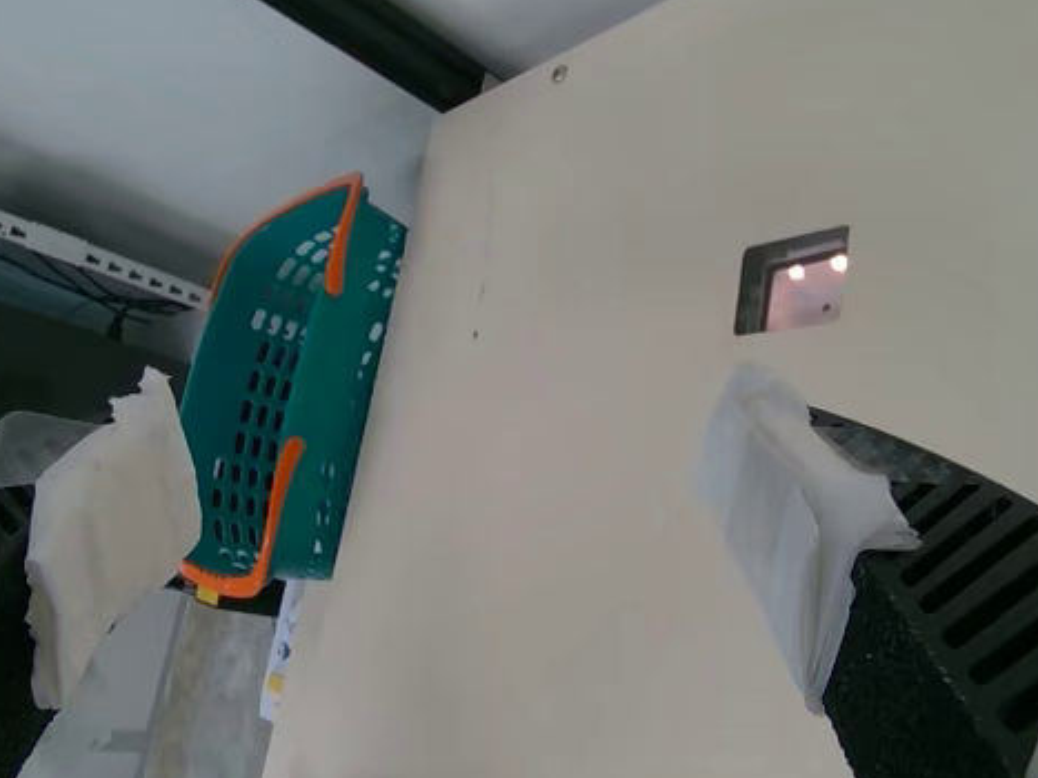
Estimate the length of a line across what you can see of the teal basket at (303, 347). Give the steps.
True span ~ 39.0 cm
Edges: (232, 599), (324, 189)
Span in the image = sqrt((324 - 232)**2 + (599 - 189)**2) = 420 px
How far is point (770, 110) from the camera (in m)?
0.484
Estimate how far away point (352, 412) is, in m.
0.737
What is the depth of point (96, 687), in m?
2.564
